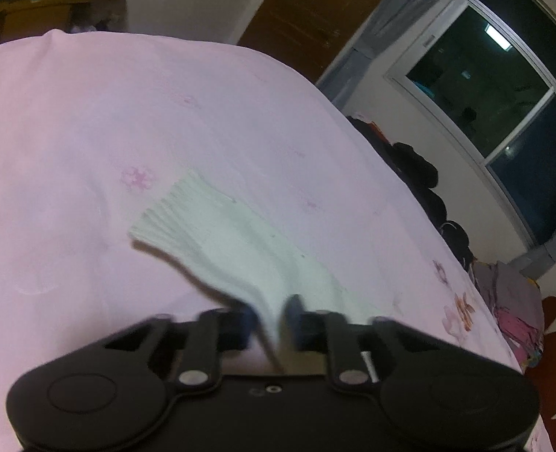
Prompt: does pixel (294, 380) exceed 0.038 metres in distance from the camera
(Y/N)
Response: Y

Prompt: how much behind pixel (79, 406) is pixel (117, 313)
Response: 0.066 metres

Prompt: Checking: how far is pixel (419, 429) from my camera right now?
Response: 0.038 metres

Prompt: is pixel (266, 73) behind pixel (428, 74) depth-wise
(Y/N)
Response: N

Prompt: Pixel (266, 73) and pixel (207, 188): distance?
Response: 0.305 metres

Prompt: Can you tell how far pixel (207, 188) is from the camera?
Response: 0.172 metres

